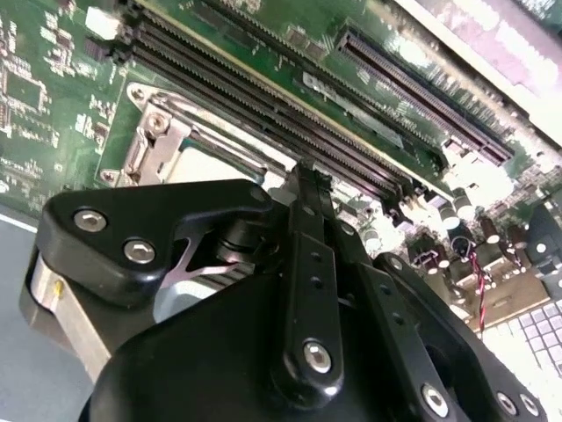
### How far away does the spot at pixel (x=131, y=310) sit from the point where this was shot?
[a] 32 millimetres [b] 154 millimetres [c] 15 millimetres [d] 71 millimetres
d

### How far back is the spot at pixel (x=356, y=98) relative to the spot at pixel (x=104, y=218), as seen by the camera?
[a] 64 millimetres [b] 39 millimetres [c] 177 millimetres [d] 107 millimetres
a

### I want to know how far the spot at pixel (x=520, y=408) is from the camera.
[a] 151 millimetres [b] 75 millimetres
b

